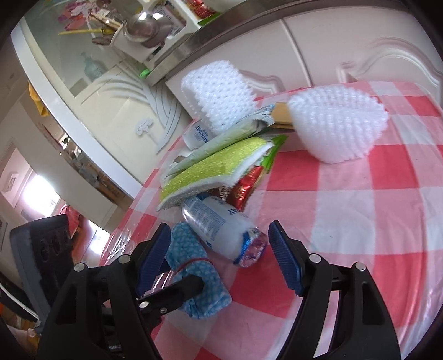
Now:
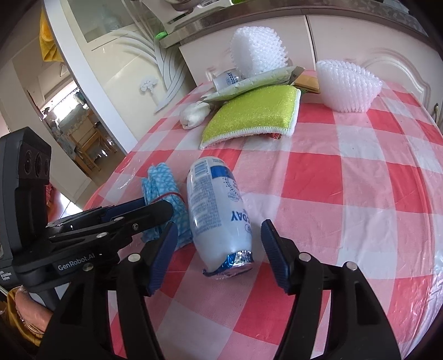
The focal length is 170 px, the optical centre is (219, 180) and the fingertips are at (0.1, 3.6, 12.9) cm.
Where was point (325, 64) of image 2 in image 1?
[297, 106]
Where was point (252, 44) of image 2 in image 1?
[199, 96]
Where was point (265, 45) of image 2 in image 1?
[217, 89]
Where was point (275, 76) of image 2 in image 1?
[230, 139]
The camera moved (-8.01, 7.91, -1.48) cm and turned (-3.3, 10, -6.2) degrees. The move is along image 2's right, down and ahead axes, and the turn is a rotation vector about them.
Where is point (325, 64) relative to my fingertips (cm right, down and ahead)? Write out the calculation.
Match in image 1: (297, 106)
Lens distortion: too large to triangulate
Depth ≈ 14.1 cm
Right of the camera ≈ 13.0 cm
Down from the camera ≈ -14.2 cm
Offset = (right, down, depth) - fingertips = (13.0, -14.2, 14.1) - (0.1, 3.6, 12.9) = (12.9, -17.8, 1.2) cm
Between the fingers? no
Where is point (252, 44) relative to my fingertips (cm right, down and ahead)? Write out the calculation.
Match in image 1: (199, 96)
Lens distortion: too large to triangulate
Depth ≈ 16.5 cm
Right of the camera ≈ 4.3 cm
Down from the camera ≈ -17.7 cm
Offset = (right, down, depth) - fingertips = (4.3, -17.7, 16.5) - (0.1, 3.6, 12.9) = (4.2, -21.3, 3.6) cm
Between the fingers? no
